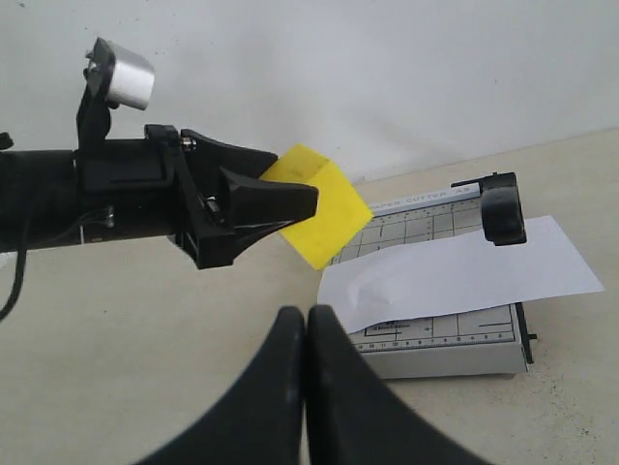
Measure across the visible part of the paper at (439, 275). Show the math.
Physical size ≈ 23.3 cm
Edge pixels: (318, 296), (578, 253)
Size in the image = sqrt((578 - 318)^2 + (296 - 253)^2) = 264 px
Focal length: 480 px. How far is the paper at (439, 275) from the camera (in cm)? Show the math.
Distance = focal length * physical size / size in the image = 480 * 23.3 / 264 = 42.4 cm
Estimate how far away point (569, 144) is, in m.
0.60
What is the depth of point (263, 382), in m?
0.08
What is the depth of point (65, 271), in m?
0.91
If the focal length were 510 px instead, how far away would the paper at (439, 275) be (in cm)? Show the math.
Distance = focal length * physical size / size in the image = 510 * 23.3 / 264 = 45.0 cm
